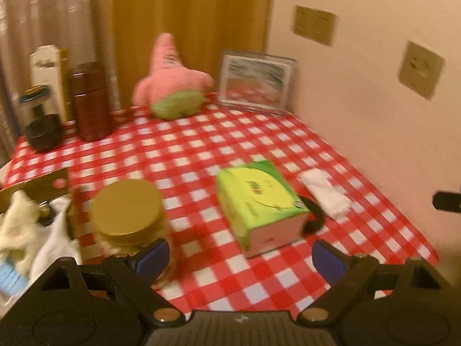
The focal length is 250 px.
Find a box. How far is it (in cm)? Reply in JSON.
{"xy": [261, 203], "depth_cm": 35.8}
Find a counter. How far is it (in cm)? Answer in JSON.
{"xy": [194, 156], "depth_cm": 56.8}
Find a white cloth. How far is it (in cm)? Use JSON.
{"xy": [53, 248], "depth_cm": 28.8}
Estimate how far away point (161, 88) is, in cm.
60.9
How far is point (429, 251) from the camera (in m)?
0.397
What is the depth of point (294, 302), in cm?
32.9
